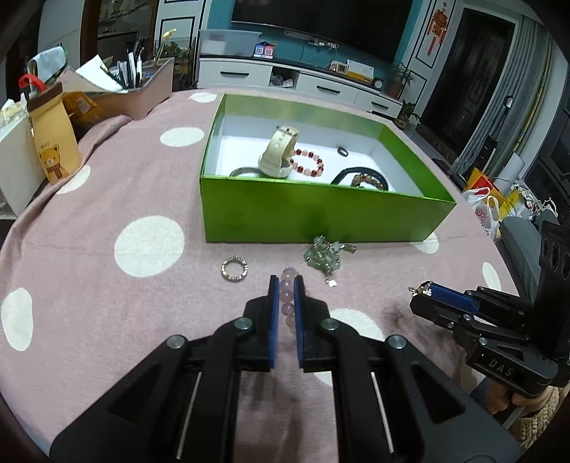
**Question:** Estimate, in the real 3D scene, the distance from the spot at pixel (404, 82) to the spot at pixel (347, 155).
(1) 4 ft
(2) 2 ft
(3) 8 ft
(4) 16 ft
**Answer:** 3

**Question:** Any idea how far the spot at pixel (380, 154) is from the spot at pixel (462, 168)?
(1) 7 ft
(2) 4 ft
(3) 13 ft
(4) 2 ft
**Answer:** 1

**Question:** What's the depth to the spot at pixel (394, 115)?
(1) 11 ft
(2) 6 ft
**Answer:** 2

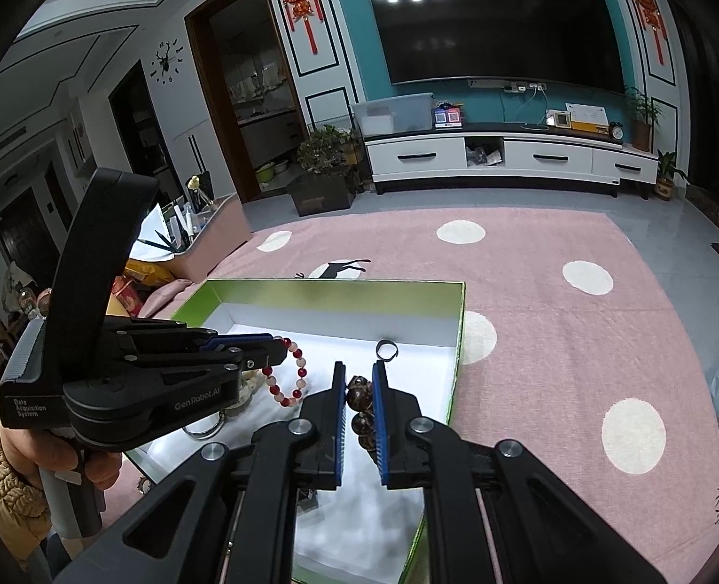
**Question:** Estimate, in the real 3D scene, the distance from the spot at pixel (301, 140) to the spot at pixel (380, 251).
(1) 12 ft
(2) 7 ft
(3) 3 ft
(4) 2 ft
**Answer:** 1

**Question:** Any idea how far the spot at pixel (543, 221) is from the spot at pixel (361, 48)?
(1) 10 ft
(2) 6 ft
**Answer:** 2

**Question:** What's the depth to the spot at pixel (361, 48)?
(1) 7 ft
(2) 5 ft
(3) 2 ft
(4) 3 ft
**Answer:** 2

